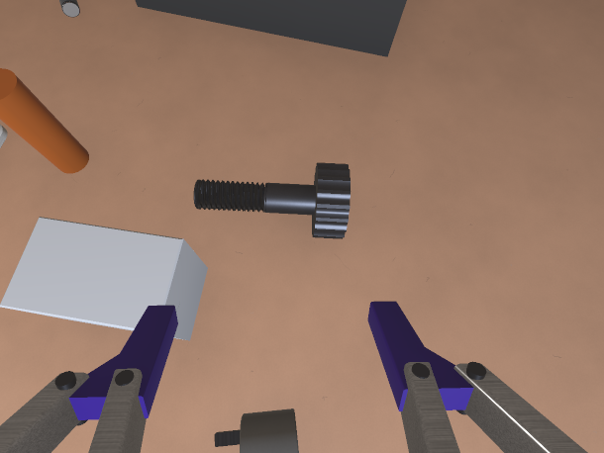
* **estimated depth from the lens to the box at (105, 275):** 16.5 cm
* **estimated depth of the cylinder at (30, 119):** 19.9 cm
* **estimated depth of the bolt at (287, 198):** 21.7 cm
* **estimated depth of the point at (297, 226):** 24.6 cm
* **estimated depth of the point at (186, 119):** 27.3 cm
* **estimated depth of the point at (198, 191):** 21.7 cm
